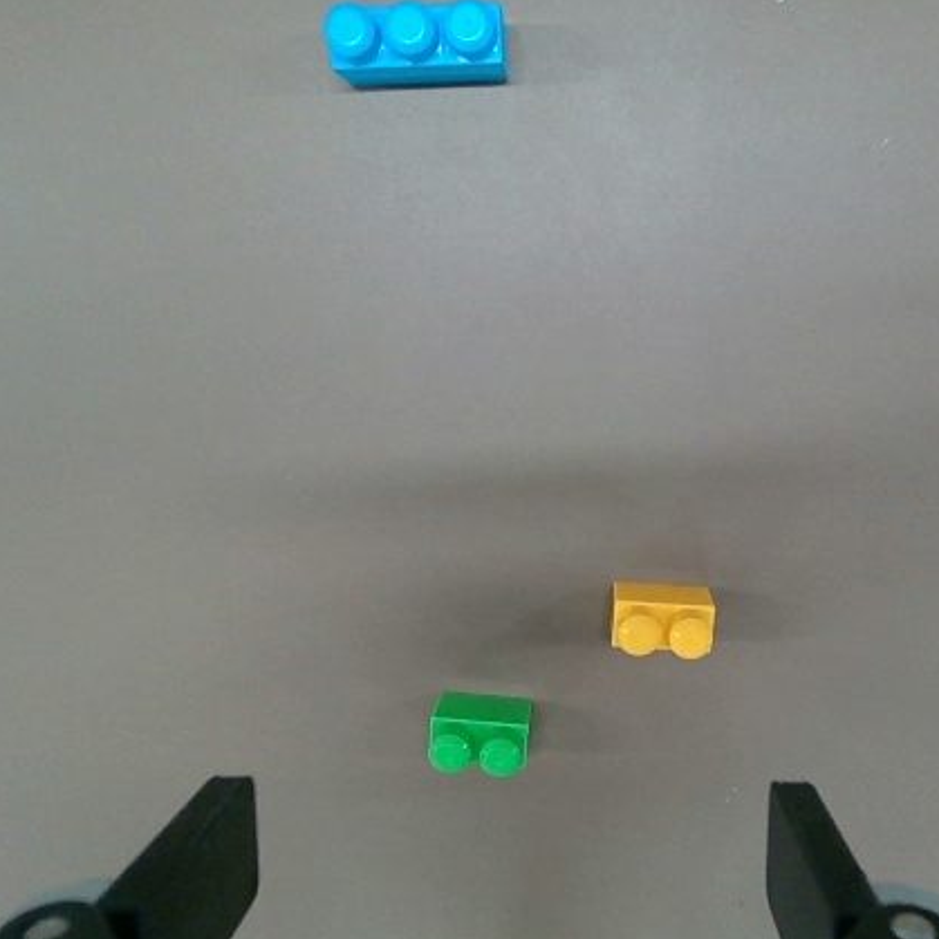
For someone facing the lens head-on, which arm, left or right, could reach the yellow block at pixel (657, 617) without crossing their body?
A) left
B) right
A) left
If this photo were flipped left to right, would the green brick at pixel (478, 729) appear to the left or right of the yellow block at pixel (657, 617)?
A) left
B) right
B) right
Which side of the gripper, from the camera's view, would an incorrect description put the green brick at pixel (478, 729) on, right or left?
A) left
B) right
B) right
